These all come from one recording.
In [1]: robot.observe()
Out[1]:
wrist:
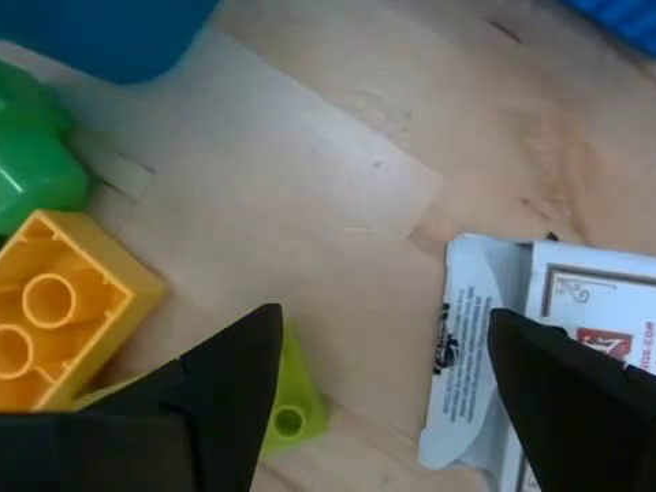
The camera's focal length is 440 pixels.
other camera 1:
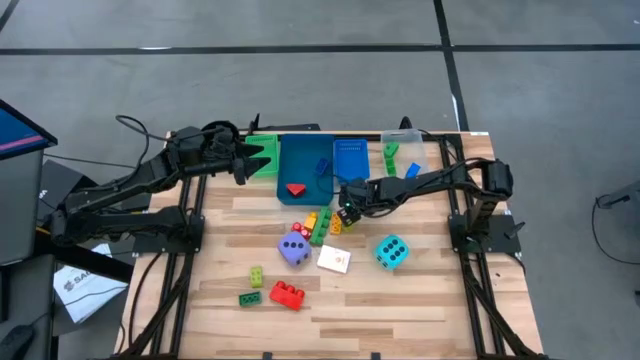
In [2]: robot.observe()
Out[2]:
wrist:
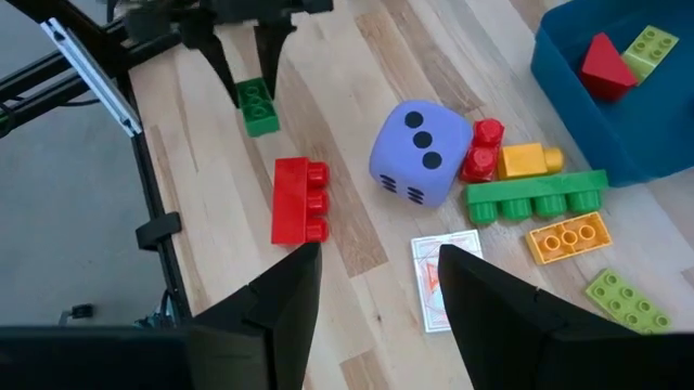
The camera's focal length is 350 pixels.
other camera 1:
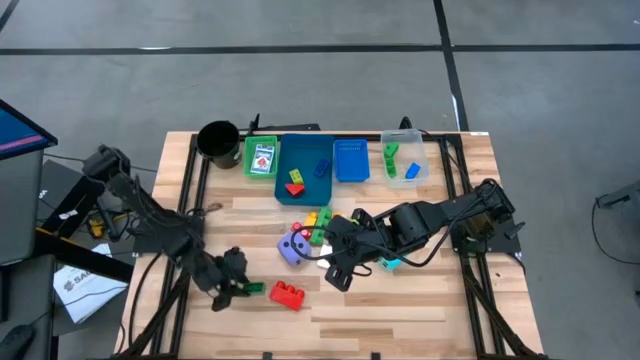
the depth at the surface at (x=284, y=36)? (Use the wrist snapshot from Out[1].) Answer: ~12.7 centimeters.
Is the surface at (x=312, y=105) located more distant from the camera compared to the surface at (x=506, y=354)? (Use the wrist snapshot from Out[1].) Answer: Yep.
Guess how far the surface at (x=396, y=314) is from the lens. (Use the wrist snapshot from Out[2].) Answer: ~35.9 centimeters.
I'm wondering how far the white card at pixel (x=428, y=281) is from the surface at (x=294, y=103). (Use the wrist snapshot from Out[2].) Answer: ~26.7 centimeters.
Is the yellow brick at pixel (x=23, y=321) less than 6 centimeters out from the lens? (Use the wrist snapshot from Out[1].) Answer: Nope.
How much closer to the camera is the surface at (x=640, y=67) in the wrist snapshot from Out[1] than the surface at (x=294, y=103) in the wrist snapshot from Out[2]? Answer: 32.3 centimeters.
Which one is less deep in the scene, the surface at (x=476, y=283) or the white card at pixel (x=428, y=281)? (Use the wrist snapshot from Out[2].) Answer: The surface at (x=476, y=283).
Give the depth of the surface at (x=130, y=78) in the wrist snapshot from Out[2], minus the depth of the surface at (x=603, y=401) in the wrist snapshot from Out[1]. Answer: 44.2 centimeters.
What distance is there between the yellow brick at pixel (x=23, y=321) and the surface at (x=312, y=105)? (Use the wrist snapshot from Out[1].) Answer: ~9.3 centimeters.
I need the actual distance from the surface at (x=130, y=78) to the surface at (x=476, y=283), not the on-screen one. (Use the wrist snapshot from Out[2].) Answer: ~57.9 centimeters.
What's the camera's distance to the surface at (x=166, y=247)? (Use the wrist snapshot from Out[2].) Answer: ~42.6 centimeters.
